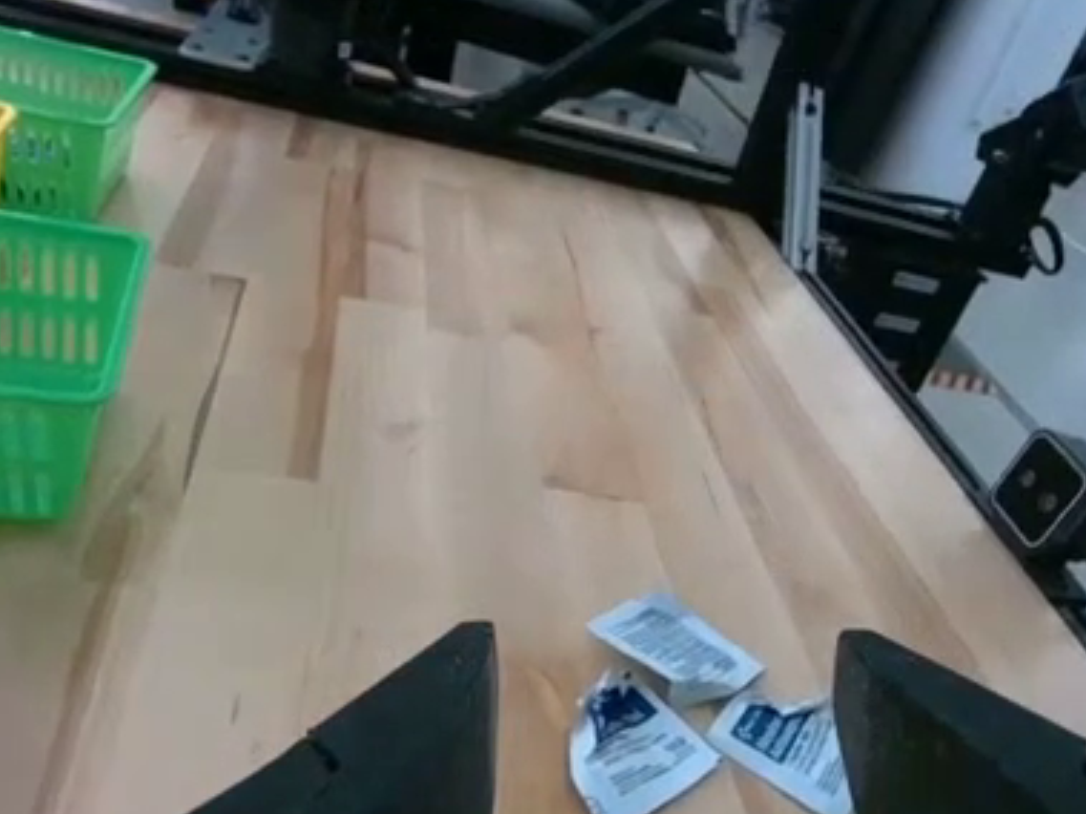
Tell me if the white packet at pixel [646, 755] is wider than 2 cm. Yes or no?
yes
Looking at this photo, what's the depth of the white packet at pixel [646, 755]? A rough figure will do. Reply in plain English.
It's about 28 cm away.
